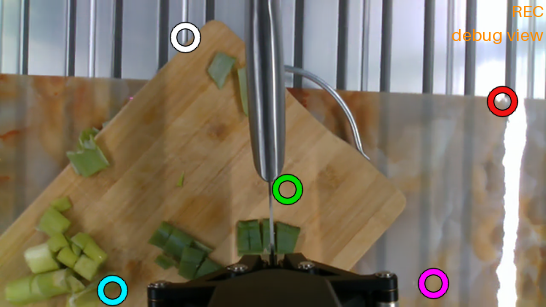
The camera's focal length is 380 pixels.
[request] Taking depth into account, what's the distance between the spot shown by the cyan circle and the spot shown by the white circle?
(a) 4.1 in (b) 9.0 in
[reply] b
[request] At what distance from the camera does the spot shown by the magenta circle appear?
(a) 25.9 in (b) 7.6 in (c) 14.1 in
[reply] c
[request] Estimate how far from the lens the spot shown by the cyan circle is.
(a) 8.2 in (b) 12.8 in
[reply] b
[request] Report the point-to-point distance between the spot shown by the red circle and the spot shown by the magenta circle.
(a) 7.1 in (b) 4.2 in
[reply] a
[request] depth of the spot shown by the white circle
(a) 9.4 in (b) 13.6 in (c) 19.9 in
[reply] b
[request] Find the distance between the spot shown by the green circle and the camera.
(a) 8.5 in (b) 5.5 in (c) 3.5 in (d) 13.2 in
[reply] d
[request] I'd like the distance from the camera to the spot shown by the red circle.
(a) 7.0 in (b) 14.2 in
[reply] b
